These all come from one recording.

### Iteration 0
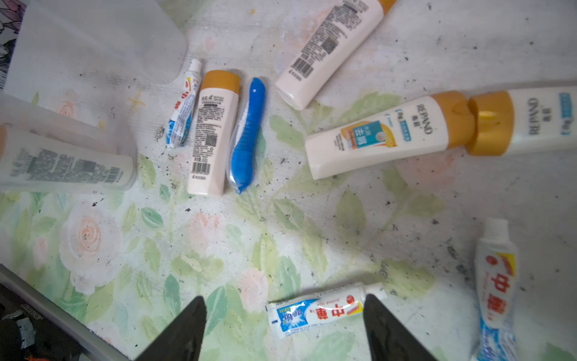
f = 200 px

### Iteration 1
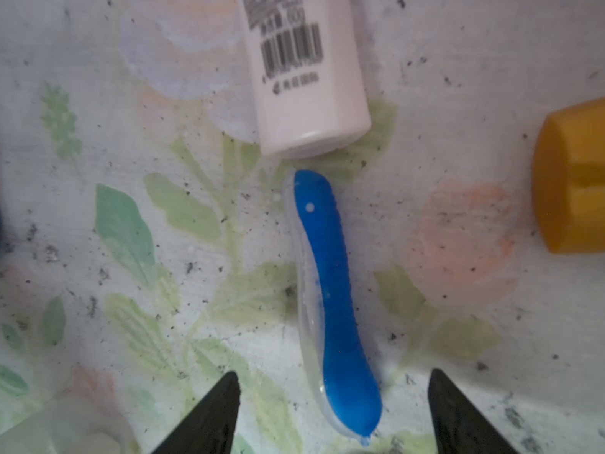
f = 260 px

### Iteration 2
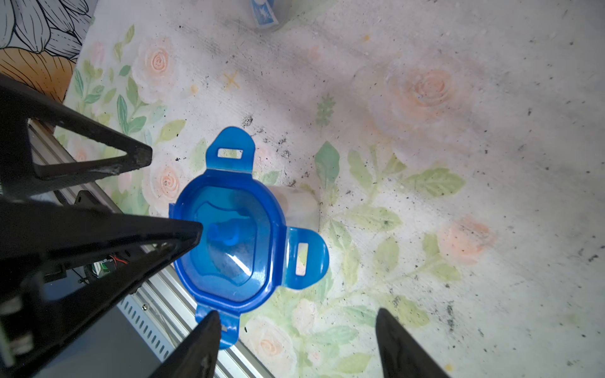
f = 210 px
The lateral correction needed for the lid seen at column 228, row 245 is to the left.
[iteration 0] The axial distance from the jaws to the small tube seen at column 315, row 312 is 5 cm.
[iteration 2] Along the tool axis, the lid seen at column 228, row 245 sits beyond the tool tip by 5 cm.
